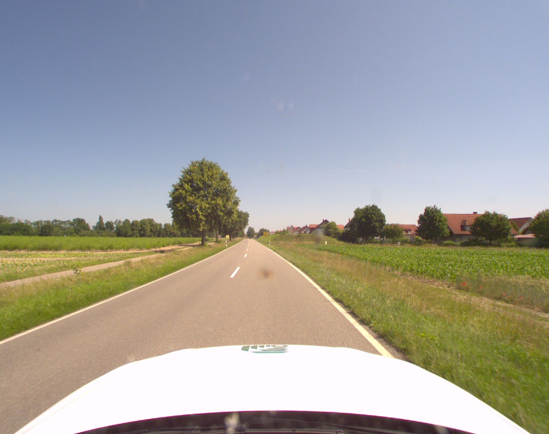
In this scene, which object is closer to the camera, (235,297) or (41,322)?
(41,322)

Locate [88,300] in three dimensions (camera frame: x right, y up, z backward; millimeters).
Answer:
(-4644, -2061, -6815)

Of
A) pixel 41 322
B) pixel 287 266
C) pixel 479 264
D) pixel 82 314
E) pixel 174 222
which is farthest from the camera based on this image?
pixel 174 222

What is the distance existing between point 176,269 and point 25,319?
9.01 meters

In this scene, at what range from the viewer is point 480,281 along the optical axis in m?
12.2

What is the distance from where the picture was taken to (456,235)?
80.0 meters

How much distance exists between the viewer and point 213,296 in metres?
7.36

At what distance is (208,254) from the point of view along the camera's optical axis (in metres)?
24.5

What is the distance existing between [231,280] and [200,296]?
2887mm

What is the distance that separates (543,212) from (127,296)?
88376 millimetres

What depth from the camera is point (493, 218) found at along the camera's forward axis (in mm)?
68615

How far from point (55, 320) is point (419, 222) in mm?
82796

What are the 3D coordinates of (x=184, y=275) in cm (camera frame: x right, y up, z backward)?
(-390, -248, -1200)

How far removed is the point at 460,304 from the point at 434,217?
74039 millimetres

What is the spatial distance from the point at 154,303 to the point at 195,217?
95.3ft

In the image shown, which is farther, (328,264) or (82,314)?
(328,264)

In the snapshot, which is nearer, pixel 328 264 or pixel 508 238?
pixel 328 264

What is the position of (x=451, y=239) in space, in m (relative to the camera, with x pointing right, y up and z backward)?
(48.73, -6.32, -82.04)

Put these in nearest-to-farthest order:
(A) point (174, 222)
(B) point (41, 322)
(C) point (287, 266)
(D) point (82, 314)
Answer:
(B) point (41, 322), (D) point (82, 314), (C) point (287, 266), (A) point (174, 222)

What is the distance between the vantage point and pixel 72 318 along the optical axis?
559 cm

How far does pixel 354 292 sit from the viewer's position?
6156 millimetres

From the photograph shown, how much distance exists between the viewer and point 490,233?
68639 mm

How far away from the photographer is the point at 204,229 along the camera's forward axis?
38.8 m
